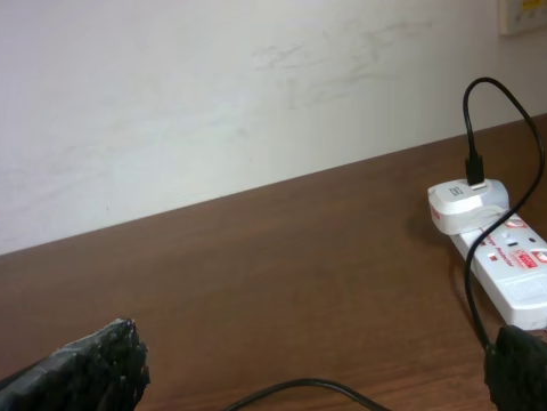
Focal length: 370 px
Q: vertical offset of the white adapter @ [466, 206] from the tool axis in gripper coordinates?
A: Down by 73 millimetres.
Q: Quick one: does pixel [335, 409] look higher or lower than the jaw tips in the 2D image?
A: Lower.
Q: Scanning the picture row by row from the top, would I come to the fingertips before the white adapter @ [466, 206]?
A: No.
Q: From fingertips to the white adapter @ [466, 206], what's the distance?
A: About 287 millimetres.
